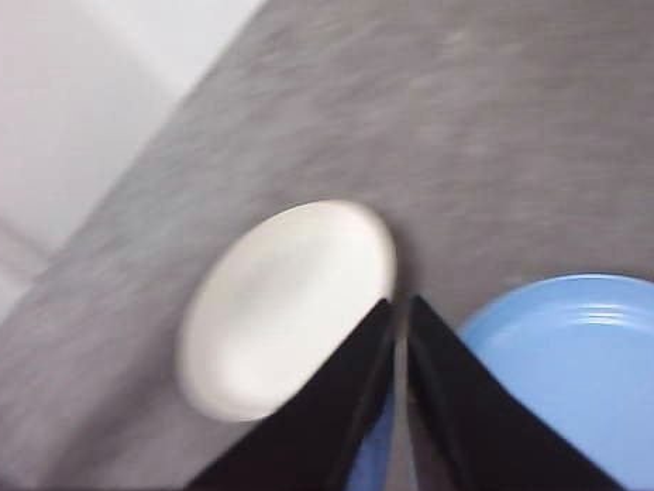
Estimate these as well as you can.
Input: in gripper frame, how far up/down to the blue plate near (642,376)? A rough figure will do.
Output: Move 18 centimeters down.
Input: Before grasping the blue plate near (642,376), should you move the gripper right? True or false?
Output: true
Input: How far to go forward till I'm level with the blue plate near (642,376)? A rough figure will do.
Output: 20 centimeters ahead.
